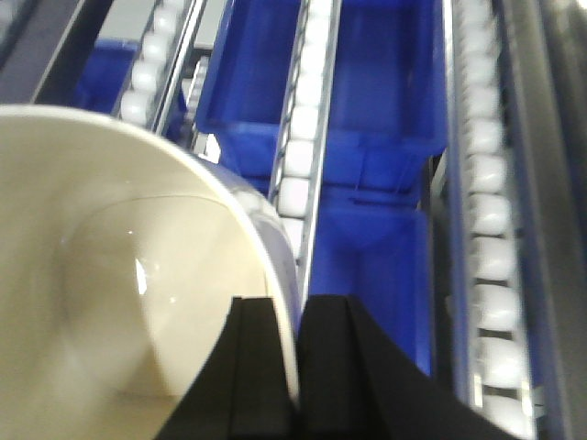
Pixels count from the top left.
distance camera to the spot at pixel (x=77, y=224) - 17.3 centimeters
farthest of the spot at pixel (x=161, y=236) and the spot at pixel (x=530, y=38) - The spot at pixel (x=530, y=38)
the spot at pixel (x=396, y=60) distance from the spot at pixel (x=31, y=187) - 78.9 centimeters
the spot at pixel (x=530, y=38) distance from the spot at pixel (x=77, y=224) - 42.9 centimeters
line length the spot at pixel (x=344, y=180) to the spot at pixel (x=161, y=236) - 56.2 centimeters
